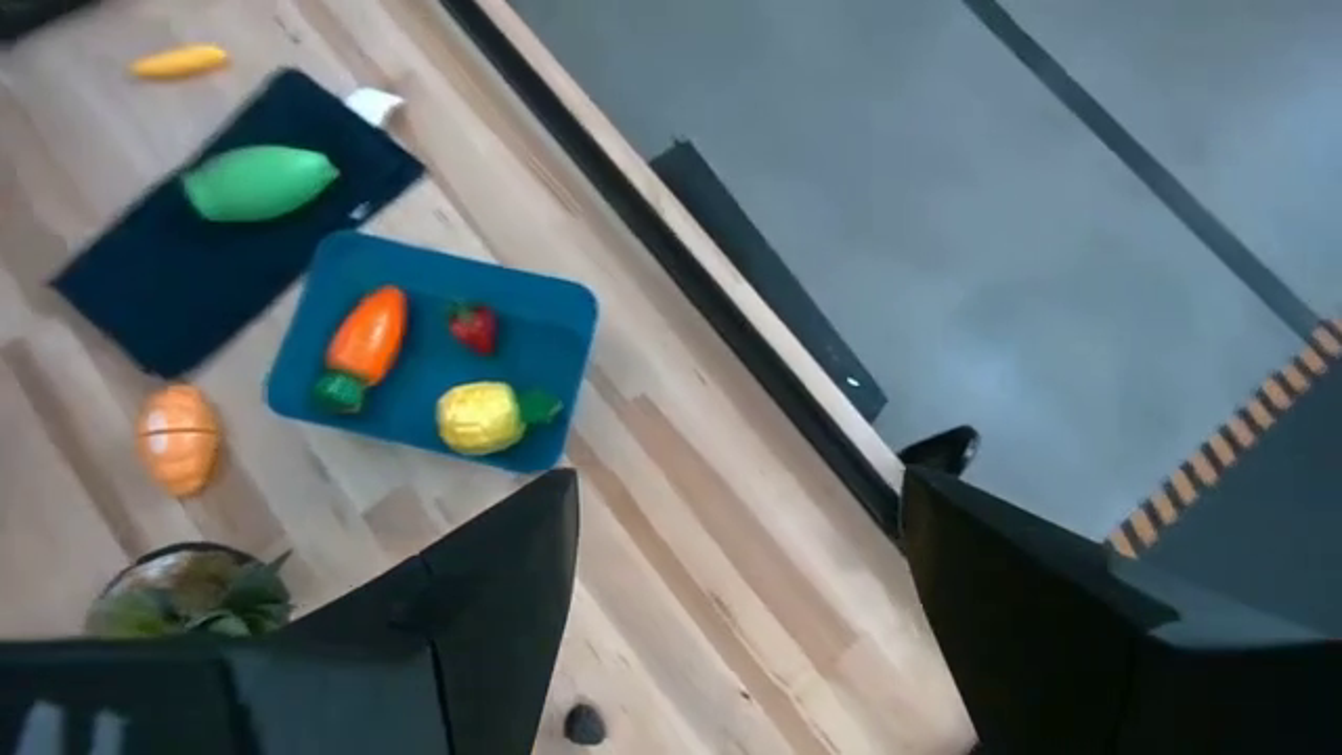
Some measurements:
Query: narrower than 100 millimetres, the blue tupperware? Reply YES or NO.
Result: NO
